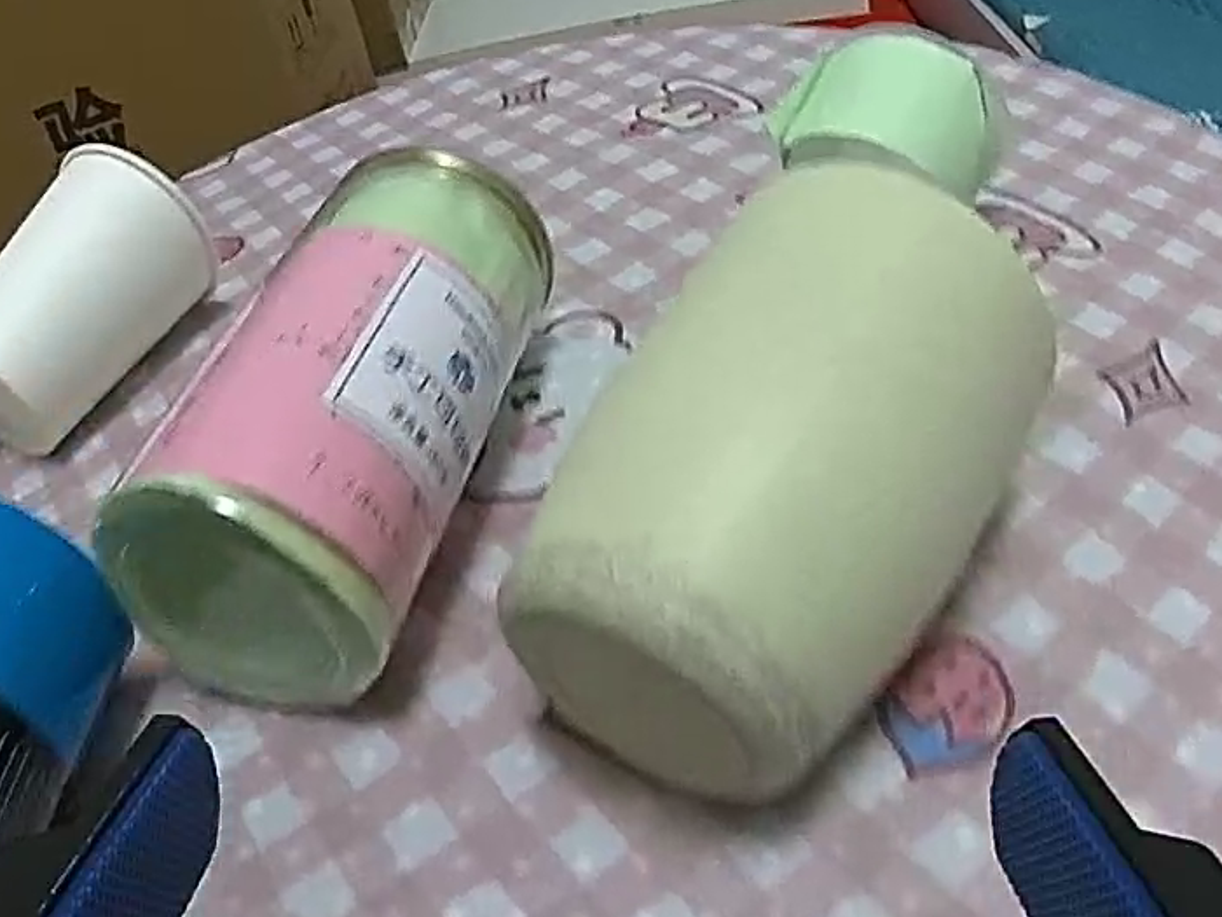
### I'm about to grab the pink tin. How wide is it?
I'd put it at 6.2 centimeters.

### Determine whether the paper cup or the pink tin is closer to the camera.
The pink tin is closest.

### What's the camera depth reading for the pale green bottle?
Approximately 15.9 centimeters.

